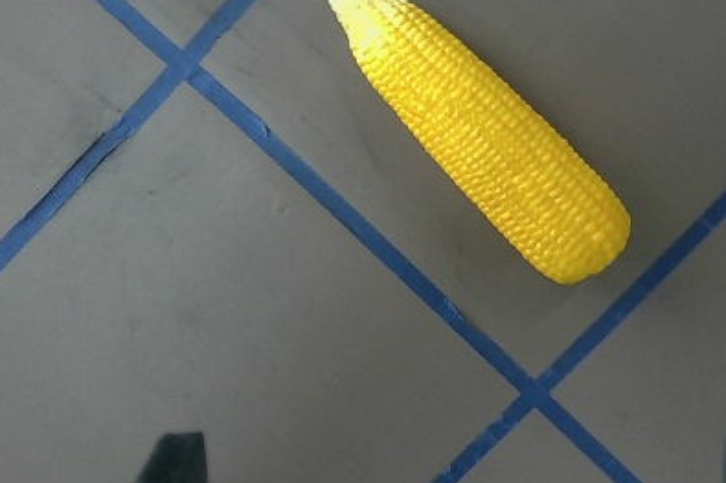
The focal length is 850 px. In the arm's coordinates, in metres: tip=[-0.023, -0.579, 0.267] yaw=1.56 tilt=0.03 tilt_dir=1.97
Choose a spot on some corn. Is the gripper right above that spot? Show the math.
Corn: pixel (500, 151)
Going straight down, the gripper lands at: (404, 210)
Offset right in the image ≈ 0.042 m
Offset up in the image ≈ 0.033 m
Image right, in the arm's axes = (cos(yaw), sin(yaw)) = (cos(1.56), sin(1.56)) = (0.011, 1.000)
Image up, in the arm's axes = (-sin(yaw), cos(yaw)) = (-1.000, 0.011)
Move = offset right × image right + offset up × image up = 0.042 × (0.011, 1.000) + 0.033 × (-1.000, 0.011) = (-0.033, 0.042) m
New position = tip + move = (-0.023, -0.579) + (-0.033, 0.042) = (-0.056, -0.537) m
Distance to move = √((-0.033)² + 0.042²) = 0.053 m
Lined up (within 0.02 m)? 0.053 ≥ 0.02, so no
